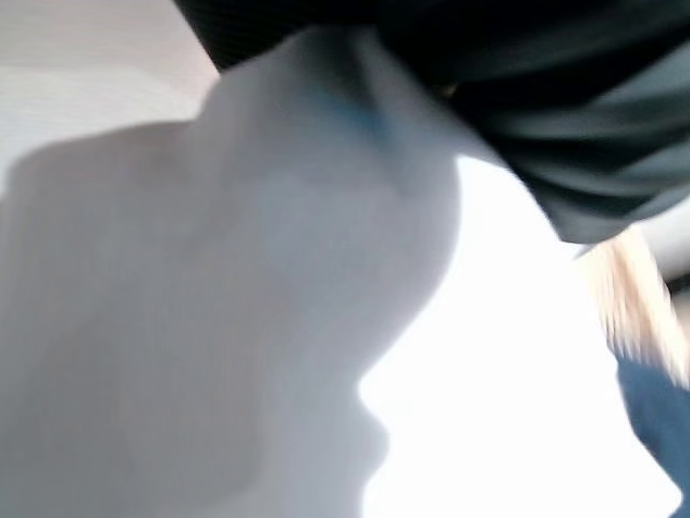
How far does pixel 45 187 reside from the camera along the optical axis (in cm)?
11.5

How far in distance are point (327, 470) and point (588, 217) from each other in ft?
0.263

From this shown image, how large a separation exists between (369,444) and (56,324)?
0.101 m

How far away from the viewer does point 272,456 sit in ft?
0.227

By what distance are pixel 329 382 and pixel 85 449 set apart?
73 millimetres

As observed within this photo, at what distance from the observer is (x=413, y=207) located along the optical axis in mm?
75

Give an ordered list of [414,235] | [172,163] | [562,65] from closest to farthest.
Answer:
[562,65], [414,235], [172,163]

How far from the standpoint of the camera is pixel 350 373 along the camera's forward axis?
2.80 inches

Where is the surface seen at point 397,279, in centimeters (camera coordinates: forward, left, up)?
(7.3, -1.1, -0.4)

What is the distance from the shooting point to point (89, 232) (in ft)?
0.346

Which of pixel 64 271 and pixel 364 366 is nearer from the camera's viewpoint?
pixel 364 366

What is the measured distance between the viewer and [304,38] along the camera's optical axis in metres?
0.088

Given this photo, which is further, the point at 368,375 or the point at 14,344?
the point at 14,344

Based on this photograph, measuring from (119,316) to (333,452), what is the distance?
0.070m

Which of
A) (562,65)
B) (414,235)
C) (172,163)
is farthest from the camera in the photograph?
(172,163)

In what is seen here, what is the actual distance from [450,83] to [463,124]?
0.035 feet

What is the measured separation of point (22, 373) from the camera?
0.105 m

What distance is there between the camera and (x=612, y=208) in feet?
0.245

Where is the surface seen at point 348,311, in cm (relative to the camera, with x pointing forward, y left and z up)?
(7.4, -0.1, -1.2)

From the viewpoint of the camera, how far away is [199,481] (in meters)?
0.073

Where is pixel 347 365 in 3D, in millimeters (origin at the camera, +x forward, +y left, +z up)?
(71, -1, -23)

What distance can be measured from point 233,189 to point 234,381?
4.6 centimetres

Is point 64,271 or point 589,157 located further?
point 64,271
